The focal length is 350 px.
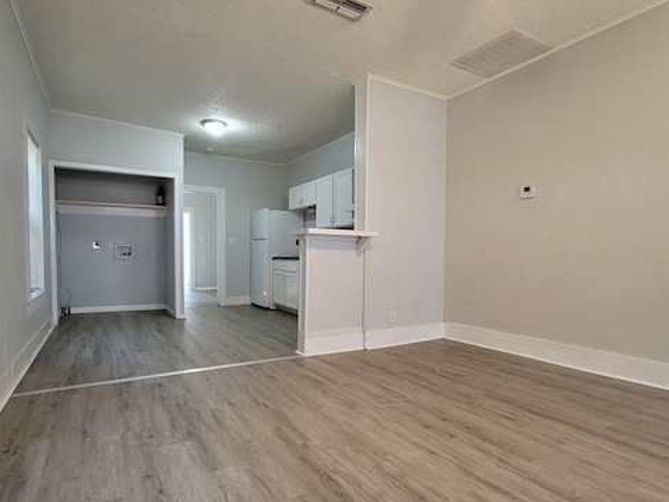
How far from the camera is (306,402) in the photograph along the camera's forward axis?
2.12 metres

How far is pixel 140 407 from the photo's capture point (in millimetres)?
1907

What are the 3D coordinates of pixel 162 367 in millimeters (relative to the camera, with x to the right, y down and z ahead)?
(-1392, 934, 2645)

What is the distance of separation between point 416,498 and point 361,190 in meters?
2.62

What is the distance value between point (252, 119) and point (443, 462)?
161 inches

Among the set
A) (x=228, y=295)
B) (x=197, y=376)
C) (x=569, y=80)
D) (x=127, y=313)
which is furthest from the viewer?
(x=228, y=295)

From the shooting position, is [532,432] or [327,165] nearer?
[532,432]

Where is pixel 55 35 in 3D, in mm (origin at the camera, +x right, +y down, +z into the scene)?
(-2148, -1642, 2521)

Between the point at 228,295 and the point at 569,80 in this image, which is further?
the point at 228,295

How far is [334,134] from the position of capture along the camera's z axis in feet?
17.0

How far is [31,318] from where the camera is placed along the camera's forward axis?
2.60 metres

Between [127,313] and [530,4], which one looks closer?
[530,4]

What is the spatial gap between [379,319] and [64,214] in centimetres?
473

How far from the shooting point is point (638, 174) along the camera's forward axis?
278 centimetres

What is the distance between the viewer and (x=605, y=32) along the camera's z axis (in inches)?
115

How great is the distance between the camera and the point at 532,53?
3.22 meters

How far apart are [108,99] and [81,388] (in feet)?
9.98

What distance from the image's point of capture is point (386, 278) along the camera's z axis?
3.60m

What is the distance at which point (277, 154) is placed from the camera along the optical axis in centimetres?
597

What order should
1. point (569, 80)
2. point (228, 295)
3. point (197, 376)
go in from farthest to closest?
point (228, 295)
point (569, 80)
point (197, 376)

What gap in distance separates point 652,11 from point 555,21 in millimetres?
576

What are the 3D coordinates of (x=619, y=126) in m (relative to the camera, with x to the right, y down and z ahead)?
(2.05, -0.90, 2.87)

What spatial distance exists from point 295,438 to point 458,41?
121 inches
